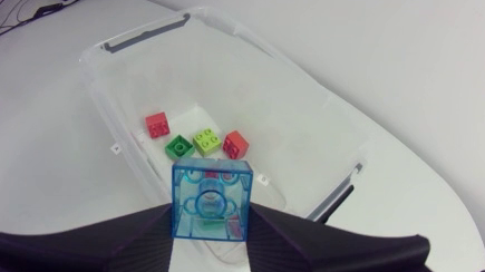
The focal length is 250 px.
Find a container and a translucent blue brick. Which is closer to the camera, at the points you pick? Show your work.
Container: at (151, 30), depth ~ 29.0 cm
Translucent blue brick: at (212, 202), depth ~ 10.0 cm
Comparison: 10.0 < 29.0
Closer: translucent blue brick
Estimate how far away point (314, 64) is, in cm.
48.5
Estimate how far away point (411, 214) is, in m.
0.341
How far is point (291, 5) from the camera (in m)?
0.425
